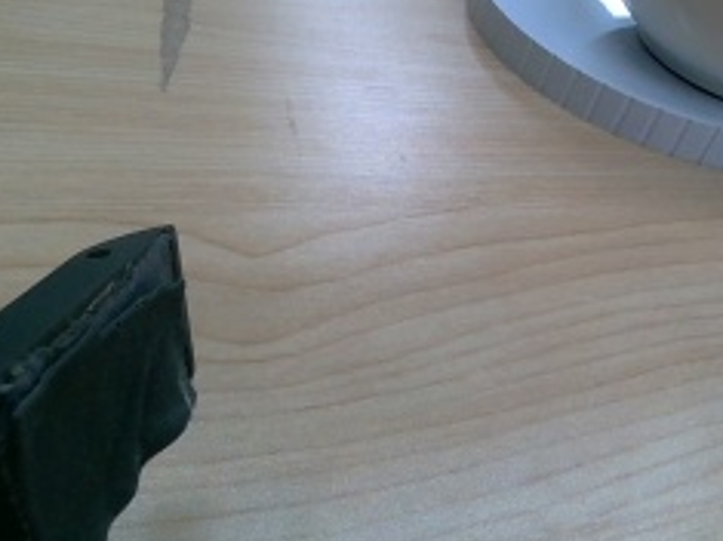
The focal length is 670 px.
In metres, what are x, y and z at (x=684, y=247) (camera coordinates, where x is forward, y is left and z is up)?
(0.185, -0.094, 0.007)

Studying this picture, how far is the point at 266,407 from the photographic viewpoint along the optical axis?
133 millimetres

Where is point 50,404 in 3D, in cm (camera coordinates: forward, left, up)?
(6.7, 2.9, -1.2)

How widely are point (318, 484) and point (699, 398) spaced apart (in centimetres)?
9.0

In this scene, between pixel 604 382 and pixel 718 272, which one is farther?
pixel 718 272

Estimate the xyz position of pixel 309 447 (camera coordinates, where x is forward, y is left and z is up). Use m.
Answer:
(0.128, 0.009, -0.033)

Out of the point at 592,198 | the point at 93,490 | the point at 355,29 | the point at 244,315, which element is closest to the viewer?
the point at 93,490

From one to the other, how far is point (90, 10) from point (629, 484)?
0.21 m

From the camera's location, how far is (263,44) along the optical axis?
224 mm

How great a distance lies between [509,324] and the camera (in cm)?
15.6

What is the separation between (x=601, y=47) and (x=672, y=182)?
0.06m

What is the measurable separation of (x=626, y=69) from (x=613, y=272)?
9.2 cm

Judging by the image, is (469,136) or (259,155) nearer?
(259,155)

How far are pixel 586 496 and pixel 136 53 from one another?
17.6cm

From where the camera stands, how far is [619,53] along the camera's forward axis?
0.763 feet

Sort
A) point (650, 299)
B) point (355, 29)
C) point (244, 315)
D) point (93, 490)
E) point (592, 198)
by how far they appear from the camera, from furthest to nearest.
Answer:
point (355, 29), point (592, 198), point (650, 299), point (244, 315), point (93, 490)

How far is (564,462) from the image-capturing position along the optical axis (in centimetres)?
13.3

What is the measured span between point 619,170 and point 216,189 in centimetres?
12.5

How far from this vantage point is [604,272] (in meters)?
0.17

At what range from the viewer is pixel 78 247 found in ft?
0.51

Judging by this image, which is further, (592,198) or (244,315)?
(592,198)

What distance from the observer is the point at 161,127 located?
186 millimetres

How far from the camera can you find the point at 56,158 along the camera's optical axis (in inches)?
6.75
